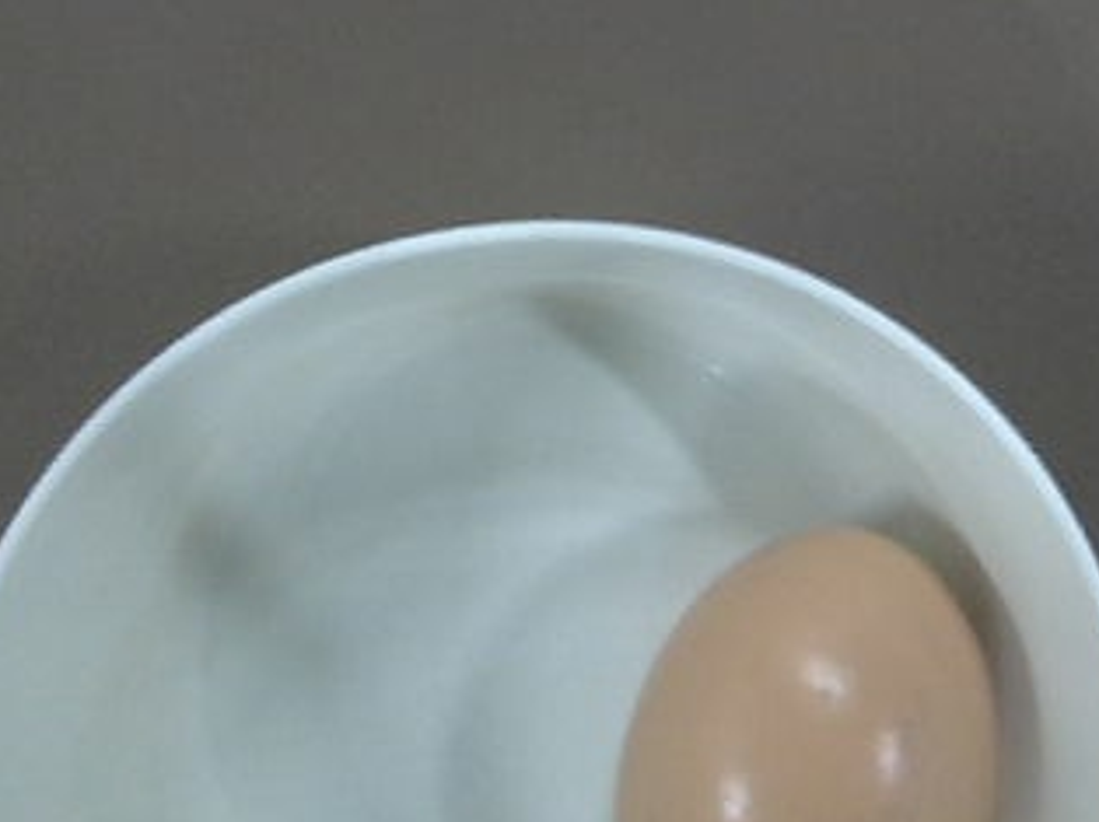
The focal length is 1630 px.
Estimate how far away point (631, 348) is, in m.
0.197
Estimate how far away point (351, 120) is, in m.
0.199
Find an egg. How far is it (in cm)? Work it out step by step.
Pixel: (810, 764)
Endpoints: (617, 790), (995, 790)
Apparent size = 995 - 617 = 378 px
Actual size ≈ 4.1 cm
Distance from the camera = focal length · actual size / apparent size = 1630 · 4.1 / 378 = 17.7 cm
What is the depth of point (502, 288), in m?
0.186
